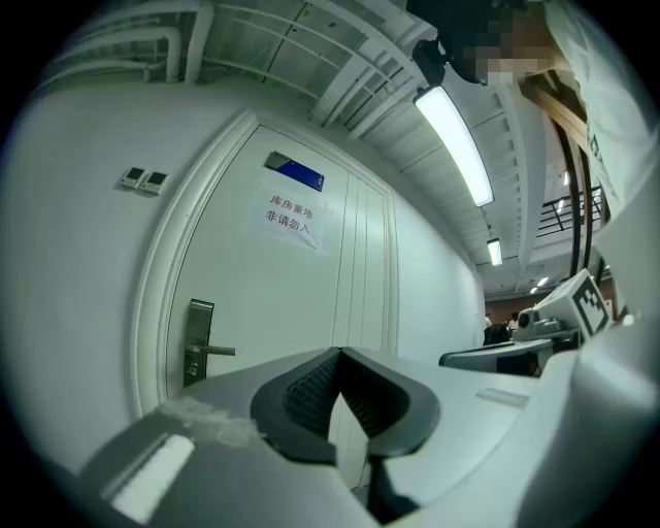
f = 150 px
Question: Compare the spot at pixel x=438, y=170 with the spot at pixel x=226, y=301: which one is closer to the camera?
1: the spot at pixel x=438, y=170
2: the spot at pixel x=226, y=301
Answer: 2

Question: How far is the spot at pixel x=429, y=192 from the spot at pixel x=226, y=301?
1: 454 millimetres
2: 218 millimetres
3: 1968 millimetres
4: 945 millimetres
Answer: 3

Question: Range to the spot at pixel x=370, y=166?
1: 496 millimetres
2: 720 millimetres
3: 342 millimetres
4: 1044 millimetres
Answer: 4

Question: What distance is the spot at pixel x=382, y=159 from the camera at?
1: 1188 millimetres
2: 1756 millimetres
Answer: 1

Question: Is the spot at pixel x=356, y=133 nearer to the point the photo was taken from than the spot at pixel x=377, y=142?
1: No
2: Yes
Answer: 2

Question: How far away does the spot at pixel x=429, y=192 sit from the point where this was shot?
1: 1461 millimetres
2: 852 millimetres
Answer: 1

